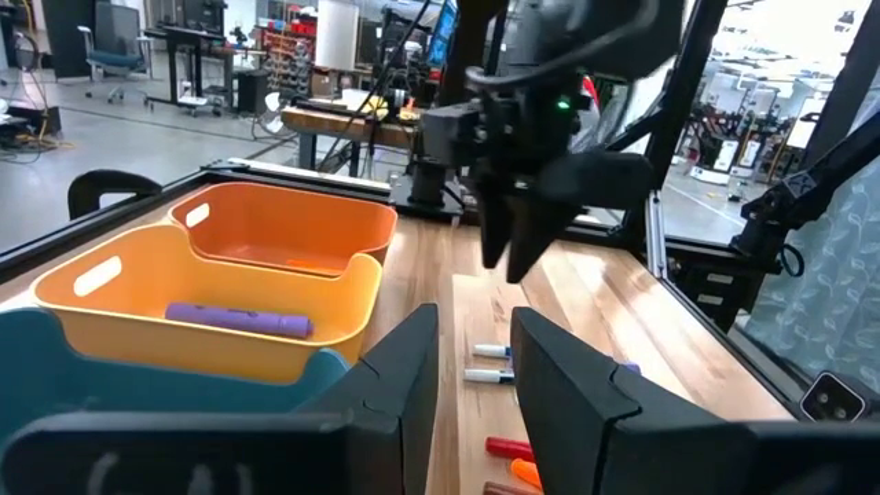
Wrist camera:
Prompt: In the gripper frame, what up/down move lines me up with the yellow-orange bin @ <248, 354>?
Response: Down by 94 millimeters.

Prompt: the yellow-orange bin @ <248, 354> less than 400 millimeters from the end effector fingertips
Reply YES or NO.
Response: YES.

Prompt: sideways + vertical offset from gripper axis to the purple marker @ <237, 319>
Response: Left by 180 millimeters / down by 122 millimeters.

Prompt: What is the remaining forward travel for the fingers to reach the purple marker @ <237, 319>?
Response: 224 millimeters.

